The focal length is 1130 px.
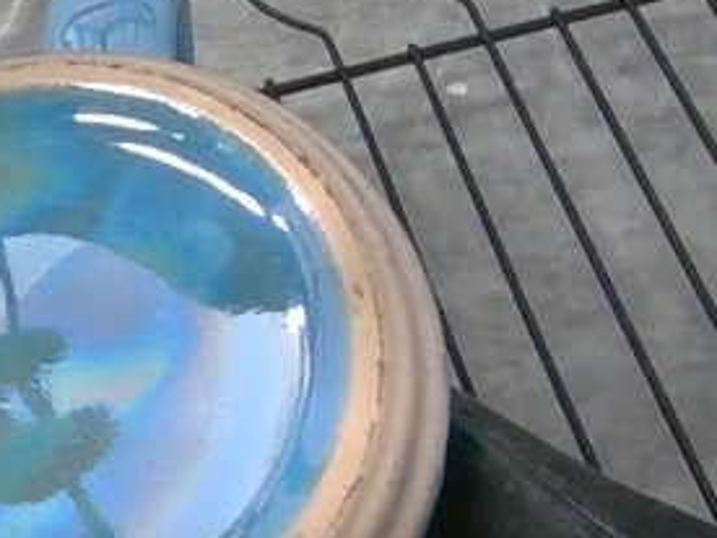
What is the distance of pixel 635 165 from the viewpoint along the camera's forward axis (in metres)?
0.290

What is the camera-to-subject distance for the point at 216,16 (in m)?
0.310

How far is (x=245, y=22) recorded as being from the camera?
31.0 centimetres

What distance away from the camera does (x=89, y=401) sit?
11.0 centimetres

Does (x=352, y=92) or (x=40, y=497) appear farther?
(x=352, y=92)

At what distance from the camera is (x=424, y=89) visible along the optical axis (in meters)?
0.302

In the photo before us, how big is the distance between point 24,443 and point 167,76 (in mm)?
44

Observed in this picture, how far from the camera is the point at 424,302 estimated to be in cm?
11.9

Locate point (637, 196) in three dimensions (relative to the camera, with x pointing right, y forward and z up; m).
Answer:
(0.064, 0.290, 0.017)

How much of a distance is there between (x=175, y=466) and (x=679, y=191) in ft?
0.687

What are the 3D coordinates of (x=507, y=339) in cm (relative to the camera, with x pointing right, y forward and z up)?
(3.2, 26.9, -1.6)

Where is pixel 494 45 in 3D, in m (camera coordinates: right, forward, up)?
(0.033, 0.306, 0.058)

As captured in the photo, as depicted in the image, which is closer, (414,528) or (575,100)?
(414,528)

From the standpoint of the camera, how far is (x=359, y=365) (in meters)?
0.112

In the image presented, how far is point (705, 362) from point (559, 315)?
0.032m

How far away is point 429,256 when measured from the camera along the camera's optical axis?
278 millimetres

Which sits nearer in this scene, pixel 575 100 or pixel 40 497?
pixel 40 497

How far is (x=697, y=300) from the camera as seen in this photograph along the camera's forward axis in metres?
0.278

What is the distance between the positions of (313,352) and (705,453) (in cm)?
16.8

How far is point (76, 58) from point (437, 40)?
0.195 m

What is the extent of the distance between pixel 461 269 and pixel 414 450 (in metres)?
0.168
